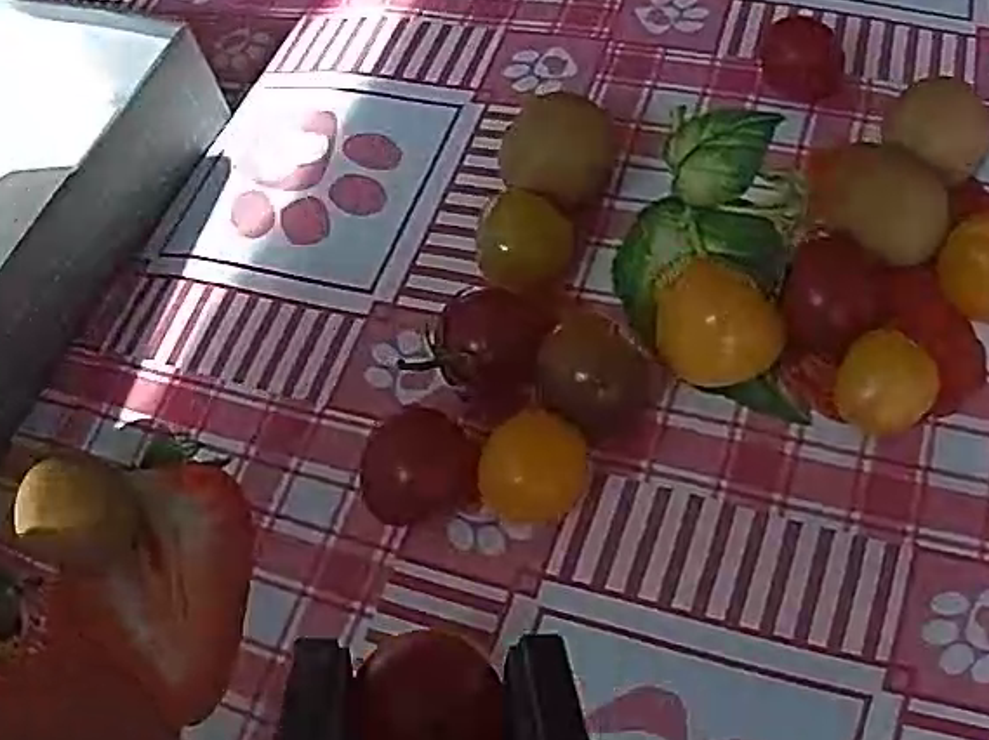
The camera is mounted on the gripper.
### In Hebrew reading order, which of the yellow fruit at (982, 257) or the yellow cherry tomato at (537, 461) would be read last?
The yellow cherry tomato.

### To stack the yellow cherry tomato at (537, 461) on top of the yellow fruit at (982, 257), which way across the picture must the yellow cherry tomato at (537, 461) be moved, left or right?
Right.

